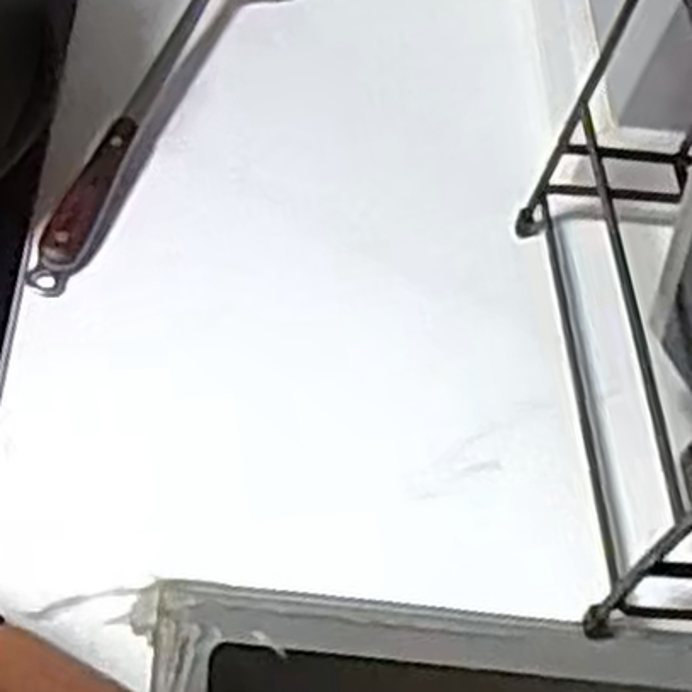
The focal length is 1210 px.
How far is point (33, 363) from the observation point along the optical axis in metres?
0.686

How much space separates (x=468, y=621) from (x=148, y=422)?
0.667ft

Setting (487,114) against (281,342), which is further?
(487,114)

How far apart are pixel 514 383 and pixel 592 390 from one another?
5.1 cm

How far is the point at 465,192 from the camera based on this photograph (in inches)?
31.64

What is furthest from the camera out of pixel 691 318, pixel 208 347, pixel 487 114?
pixel 487 114

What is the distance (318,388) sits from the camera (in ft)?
2.341

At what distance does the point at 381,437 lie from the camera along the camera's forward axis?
69.5 cm

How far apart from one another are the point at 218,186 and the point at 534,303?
0.213 meters

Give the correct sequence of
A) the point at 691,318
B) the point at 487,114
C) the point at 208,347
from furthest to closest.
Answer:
the point at 487,114 → the point at 208,347 → the point at 691,318

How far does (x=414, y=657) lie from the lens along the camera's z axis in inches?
24.49

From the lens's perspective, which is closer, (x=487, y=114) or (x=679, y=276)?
(x=679, y=276)

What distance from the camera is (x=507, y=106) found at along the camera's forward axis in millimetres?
849

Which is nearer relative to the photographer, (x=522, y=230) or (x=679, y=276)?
(x=679, y=276)

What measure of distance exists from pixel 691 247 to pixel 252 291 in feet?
0.896

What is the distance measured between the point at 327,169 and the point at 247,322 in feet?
0.448

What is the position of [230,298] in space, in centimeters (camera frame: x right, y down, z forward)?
(-7.1, -2.9, 74.1)

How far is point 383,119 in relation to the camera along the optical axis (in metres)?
0.835

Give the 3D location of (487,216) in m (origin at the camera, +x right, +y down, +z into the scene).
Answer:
(0.090, -0.084, 0.792)

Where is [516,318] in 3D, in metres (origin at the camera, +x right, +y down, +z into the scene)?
(0.103, -0.018, 0.761)

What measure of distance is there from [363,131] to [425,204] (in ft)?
0.237

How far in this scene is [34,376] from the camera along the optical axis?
683 millimetres

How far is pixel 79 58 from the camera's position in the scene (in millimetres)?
767
